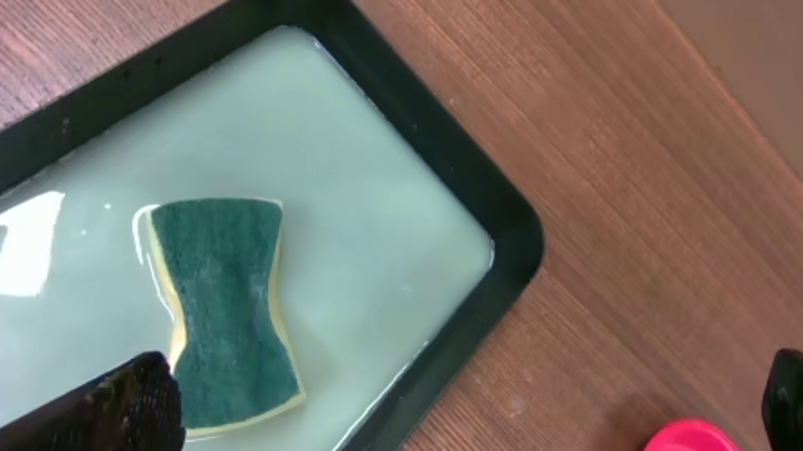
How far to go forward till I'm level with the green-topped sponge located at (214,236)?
Around 12.7 centimeters forward.
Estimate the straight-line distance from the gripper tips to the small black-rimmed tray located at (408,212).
My estimate: 21.5 centimeters.
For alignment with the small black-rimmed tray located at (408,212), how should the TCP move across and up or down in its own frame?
Go 3.3 centimeters to the left and 8.1 centimeters down.
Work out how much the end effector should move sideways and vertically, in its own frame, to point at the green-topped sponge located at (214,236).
Aligning the claw with the green-topped sponge located at (214,236) in the gripper frame takes 10.2 centimeters to the left and 5.2 centimeters down.
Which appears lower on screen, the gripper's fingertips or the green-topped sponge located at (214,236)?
In the picture, the gripper's fingertips appear lower than the green-topped sponge located at (214,236).
